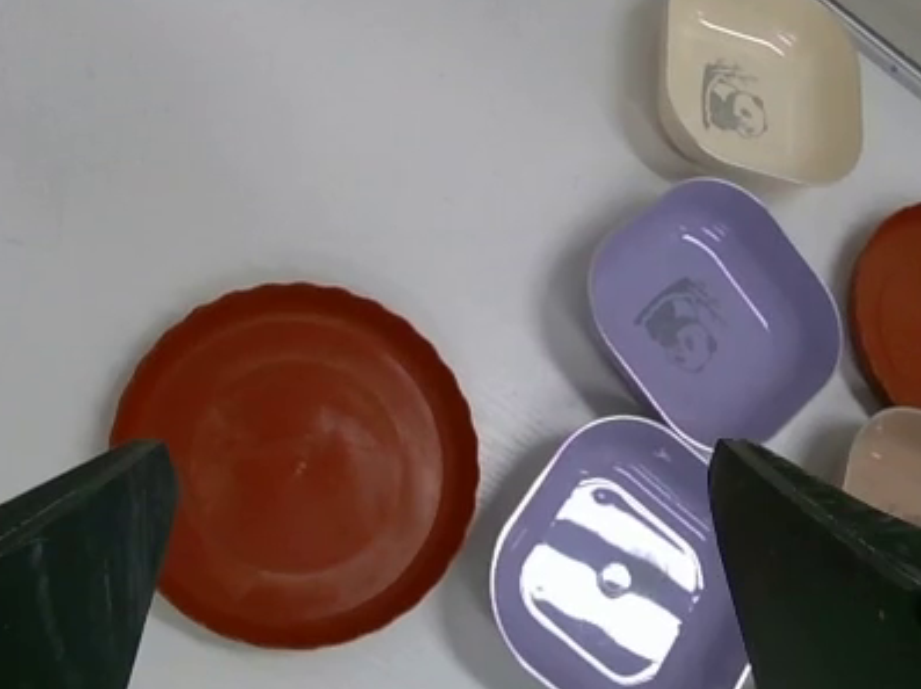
fingers to the lavender plate located at column 613, row 606 how far
Answer in millimeters. Roughly is fine. Say it as you would aloud.
Answer:
Three hundred fifty-one millimetres
